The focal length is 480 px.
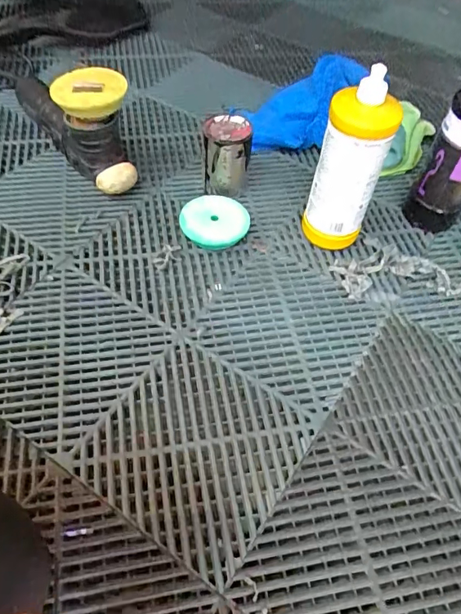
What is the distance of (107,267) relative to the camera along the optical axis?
65.3 centimetres

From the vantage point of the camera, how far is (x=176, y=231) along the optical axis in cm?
71.3

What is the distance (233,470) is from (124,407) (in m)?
0.136

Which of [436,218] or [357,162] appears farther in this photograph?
[436,218]

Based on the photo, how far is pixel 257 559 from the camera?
44.6cm

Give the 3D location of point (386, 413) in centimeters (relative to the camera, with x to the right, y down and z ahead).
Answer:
(17.6, 12.0, 53.9)

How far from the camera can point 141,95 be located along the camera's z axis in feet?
2.977

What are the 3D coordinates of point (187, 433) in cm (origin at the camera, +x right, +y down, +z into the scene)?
(-4.6, 13.7, 51.4)

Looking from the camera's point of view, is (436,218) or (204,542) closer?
(204,542)

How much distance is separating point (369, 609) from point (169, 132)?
0.746 m

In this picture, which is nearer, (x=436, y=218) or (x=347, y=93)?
(x=347, y=93)

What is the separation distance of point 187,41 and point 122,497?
921mm

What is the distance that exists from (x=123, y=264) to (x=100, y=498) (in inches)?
12.15

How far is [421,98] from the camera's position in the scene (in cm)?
105.8

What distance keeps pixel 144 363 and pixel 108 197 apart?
11.37 inches

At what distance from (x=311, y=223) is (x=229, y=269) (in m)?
0.130

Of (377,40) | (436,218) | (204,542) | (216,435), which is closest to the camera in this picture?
(204,542)

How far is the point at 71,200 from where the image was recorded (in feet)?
2.357

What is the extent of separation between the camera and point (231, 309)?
610 millimetres

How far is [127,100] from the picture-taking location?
2.806ft

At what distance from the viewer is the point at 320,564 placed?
1.468ft

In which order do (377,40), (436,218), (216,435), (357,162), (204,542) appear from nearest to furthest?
(204,542)
(216,435)
(357,162)
(436,218)
(377,40)

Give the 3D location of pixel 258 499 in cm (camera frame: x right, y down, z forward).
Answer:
(2.8, 19.2, 47.7)
